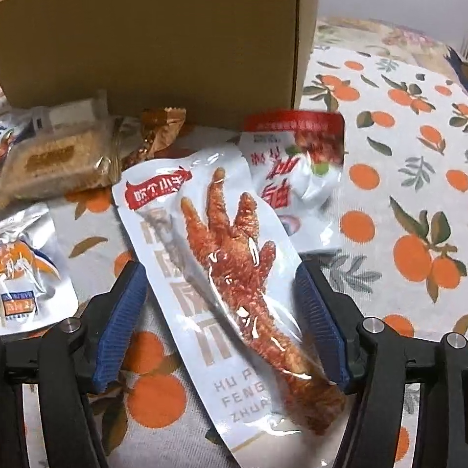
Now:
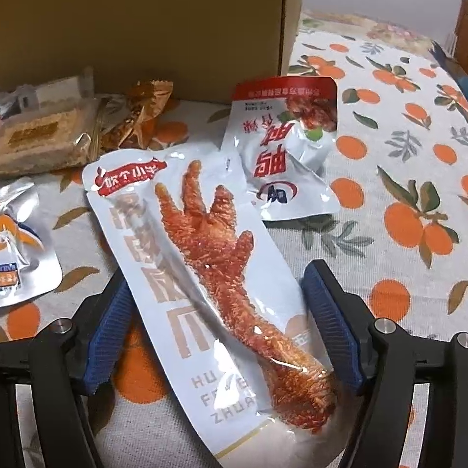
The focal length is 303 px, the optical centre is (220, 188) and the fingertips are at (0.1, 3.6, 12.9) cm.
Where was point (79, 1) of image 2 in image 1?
[91, 23]
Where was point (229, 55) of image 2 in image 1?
[242, 82]
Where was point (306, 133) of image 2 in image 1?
[312, 168]
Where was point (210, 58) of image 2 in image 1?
[222, 85]
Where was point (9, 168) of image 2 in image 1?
[27, 192]
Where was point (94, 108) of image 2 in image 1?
[110, 130]
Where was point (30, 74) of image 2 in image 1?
[44, 93]
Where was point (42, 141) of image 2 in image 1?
[61, 165]
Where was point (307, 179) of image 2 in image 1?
[310, 214]
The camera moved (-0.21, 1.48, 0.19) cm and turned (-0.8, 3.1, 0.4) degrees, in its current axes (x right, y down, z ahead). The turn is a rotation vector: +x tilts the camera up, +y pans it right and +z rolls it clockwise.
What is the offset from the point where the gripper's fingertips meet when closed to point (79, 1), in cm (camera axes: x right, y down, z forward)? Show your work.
Same point in image 1: (91, 23)
Lens distortion: too large to triangulate
Depth by eye ≈ 15.6 cm
Right of the camera ≈ -9.3 cm
Down from the camera ≈ -12.4 cm
Offset = (right, down, depth) − fingertips = (-9.3, -12.4, 15.6) − (0.1, 3.6, 12.9) = (-9.4, -16.0, 2.7) cm
If I closed now, would that point be between the fingertips? no
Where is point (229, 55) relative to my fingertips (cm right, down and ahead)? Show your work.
Same point in image 1: (242, 82)
Lens distortion: too large to triangulate
Depth by eye ≈ 16.9 cm
Right of the camera ≈ 0.6 cm
Down from the camera ≈ -8.0 cm
Offset = (right, down, depth) − fingertips = (0.6, -8.0, 16.9) − (0.1, 3.6, 12.9) = (0.5, -11.6, 4.0) cm
If I closed now, would that point be between the fingertips? no
